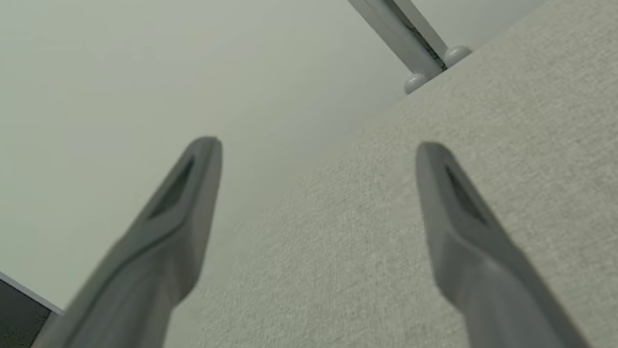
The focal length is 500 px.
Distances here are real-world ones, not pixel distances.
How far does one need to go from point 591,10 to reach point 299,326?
0.911 feet

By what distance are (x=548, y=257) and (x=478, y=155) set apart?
0.089 m

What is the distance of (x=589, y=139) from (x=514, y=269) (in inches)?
7.80

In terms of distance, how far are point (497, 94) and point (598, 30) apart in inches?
2.79

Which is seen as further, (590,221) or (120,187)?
(120,187)

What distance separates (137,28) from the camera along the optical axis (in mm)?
716

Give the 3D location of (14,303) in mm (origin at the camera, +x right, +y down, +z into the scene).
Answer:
(-1231, 540, 2123)

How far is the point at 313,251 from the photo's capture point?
350 millimetres

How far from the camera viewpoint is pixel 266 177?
0.865 meters

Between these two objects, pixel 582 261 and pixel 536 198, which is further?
pixel 536 198

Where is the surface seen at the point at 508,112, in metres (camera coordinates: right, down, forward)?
(0.122, -0.038, 0.296)

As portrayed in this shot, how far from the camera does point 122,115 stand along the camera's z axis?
81.6cm

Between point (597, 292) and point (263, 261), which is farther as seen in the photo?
point (263, 261)

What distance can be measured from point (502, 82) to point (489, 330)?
0.291 metres

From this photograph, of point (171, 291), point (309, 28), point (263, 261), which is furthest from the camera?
point (309, 28)

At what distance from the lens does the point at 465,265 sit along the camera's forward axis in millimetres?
79

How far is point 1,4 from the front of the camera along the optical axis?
0.712 m

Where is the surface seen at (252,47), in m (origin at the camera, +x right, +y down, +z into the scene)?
(-0.084, -0.188, 0.713)

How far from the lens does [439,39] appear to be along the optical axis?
67.5 cm

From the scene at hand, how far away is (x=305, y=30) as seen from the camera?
690 mm

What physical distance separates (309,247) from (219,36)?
0.452 metres

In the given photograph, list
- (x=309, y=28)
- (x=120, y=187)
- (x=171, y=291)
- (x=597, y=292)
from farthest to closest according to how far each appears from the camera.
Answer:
(x=120, y=187) > (x=309, y=28) > (x=597, y=292) > (x=171, y=291)

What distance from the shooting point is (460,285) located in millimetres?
81
